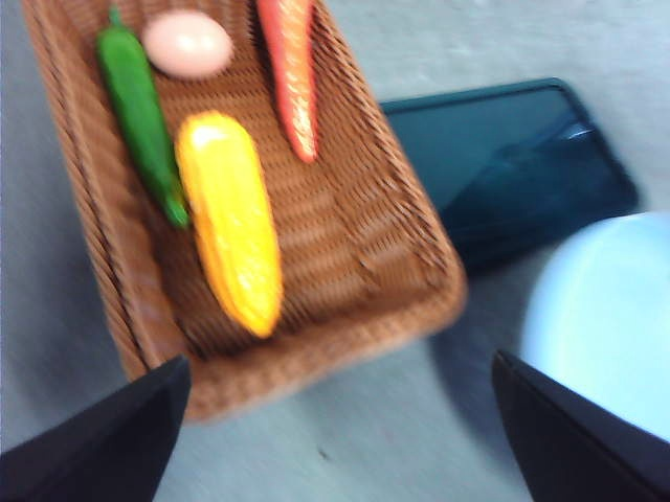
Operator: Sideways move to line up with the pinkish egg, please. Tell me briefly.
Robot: 10.9cm to the left, roughly.
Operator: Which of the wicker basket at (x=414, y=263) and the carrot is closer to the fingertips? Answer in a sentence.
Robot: The wicker basket is the closer one.
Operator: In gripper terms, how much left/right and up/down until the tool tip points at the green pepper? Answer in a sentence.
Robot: Move the gripper 12.9cm to the left and 4.5cm up.
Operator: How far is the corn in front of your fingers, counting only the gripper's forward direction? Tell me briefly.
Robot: 16.0cm more.
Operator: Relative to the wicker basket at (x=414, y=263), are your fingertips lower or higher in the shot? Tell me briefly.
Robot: In the shot, the fingertips appear lower than the wicker basket at (x=414, y=263).
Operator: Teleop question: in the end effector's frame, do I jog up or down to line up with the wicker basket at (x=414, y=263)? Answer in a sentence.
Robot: To aim directly at the wicker basket at (x=414, y=263), the end effector must shift, in its own frame, down.
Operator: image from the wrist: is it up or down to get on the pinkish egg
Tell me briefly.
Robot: Up, in its own frame.
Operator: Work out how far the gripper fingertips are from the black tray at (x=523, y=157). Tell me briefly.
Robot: 38.5cm away.
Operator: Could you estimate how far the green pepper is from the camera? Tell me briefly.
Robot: Roughly 30.5cm from the viewpoint.
